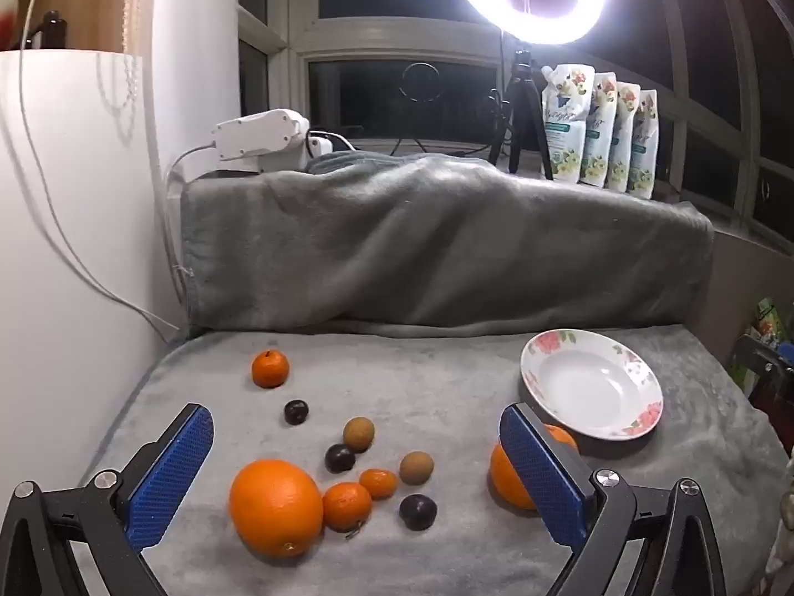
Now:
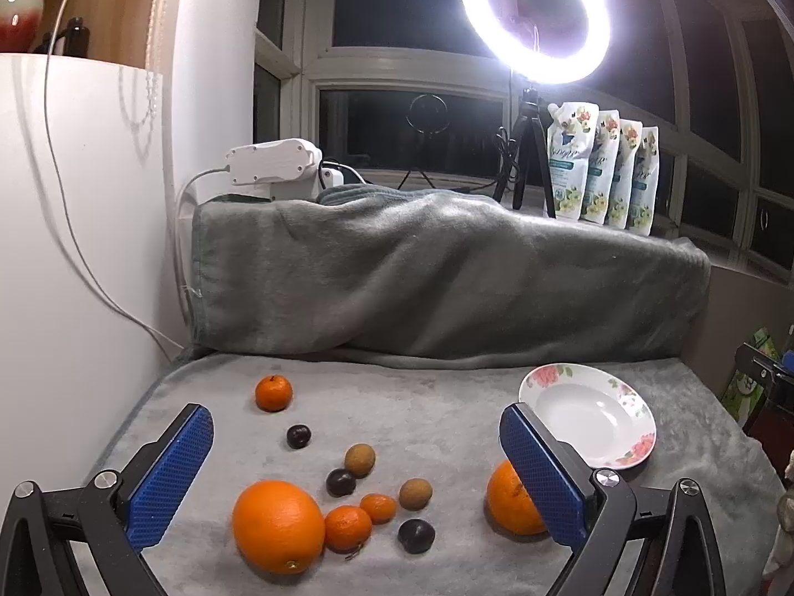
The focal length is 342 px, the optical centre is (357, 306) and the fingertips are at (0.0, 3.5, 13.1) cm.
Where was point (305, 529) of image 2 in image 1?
[302, 509]
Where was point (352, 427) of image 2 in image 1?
[350, 400]
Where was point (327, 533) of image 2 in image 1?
[326, 511]
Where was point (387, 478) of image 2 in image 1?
[387, 452]
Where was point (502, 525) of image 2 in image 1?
[506, 500]
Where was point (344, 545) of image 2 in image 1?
[343, 524]
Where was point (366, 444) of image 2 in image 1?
[365, 417]
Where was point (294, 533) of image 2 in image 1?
[291, 513]
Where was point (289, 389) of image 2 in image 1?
[286, 364]
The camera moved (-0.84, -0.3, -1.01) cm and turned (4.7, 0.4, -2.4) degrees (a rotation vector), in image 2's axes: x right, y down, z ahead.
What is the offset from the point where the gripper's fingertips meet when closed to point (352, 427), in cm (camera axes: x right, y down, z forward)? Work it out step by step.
In image 1: (350, 400)
Lens distortion: small
With the camera's turn undone = (350, 400) rotated by (-4.7, -0.4, 2.4) degrees = (343, 431)
Shift in x = 343 - 352 = -9 px, too small to triangulate
Depth by eye ≈ 33.4 cm
Right of the camera ≈ -0.6 cm
Down from the camera ≈ 12.3 cm
From the fingertips = (right, down, depth) - fingertips = (-0.6, 12.3, 33.4) - (0.0, 3.5, 13.1) = (-0.6, 8.8, 20.3) cm
Would the fingertips close on that exact spot? no
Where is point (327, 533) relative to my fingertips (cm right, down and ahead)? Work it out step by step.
In image 1: (326, 511)
Lens distortion: too large to triangulate
Depth by eye ≈ 20.4 cm
Right of the camera ≈ -2.2 cm
Down from the camera ≈ 16.1 cm
From the fingertips = (right, down, depth) - fingertips = (-2.2, 16.1, 20.4) - (0.0, 3.5, 13.1) = (-2.2, 12.6, 7.3) cm
Would the fingertips close on that exact spot? no
